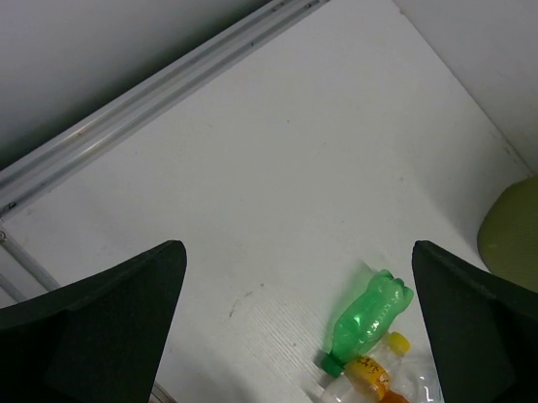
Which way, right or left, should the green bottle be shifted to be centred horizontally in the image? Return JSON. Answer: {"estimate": "left"}
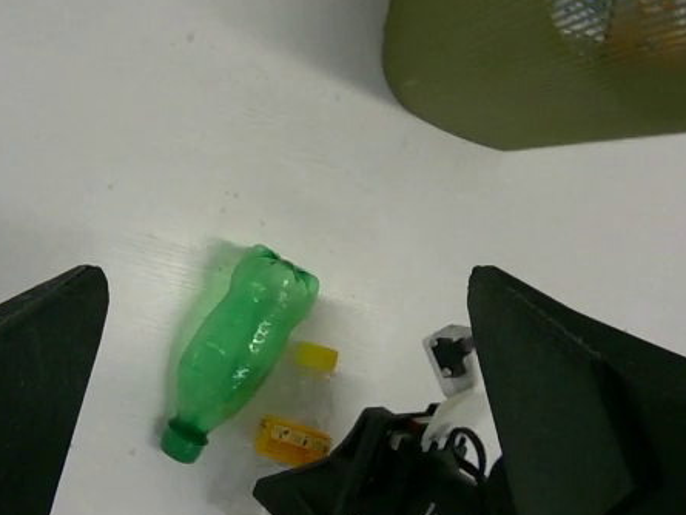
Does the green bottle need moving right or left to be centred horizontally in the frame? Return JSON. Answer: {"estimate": "right"}
